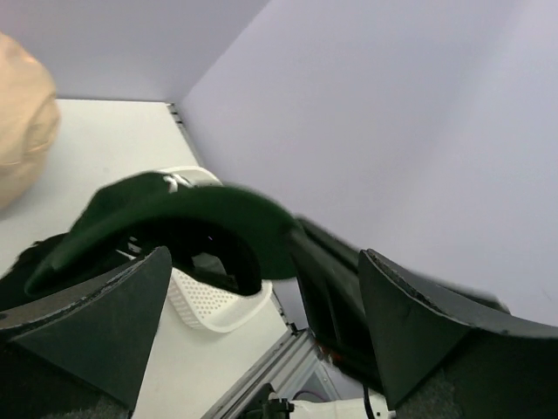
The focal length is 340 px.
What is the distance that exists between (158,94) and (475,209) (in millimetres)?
795

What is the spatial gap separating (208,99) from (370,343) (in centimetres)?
86.0

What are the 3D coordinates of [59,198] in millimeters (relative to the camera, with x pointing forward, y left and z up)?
(621, 398, 27)

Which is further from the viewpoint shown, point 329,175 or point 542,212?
point 329,175

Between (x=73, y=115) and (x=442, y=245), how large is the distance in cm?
82.0

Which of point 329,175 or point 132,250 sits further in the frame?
point 329,175

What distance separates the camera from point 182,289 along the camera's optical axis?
2.059ft

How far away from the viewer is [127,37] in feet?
2.131

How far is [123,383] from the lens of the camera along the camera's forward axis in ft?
0.340

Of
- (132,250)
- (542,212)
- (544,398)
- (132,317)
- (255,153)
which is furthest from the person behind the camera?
(255,153)

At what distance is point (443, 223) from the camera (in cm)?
70.0

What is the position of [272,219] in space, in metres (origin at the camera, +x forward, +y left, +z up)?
(0.204, 0.003, -0.004)

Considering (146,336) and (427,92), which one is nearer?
(146,336)

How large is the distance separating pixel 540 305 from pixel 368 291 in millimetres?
708

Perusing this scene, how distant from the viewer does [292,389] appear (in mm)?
820

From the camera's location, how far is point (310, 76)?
768 mm

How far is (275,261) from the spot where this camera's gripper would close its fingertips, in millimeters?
101

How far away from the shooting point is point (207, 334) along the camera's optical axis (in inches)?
28.36

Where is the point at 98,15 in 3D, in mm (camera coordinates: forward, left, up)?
(571, 302, 334)

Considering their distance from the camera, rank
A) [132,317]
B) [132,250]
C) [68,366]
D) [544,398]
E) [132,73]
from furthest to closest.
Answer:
[132,73], [132,250], [132,317], [68,366], [544,398]

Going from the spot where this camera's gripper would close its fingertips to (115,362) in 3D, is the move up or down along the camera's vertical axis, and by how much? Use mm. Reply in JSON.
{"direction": "down", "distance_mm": 26}

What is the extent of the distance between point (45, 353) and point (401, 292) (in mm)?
88

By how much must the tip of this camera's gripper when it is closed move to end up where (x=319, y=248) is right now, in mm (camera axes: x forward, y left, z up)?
(51, -30, -3)

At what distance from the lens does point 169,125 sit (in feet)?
2.986

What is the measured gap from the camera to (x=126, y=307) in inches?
4.15

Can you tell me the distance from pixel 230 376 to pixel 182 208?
0.635 meters

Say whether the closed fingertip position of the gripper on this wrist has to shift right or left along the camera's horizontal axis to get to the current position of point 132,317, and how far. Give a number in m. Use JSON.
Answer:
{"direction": "left", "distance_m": 0.041}
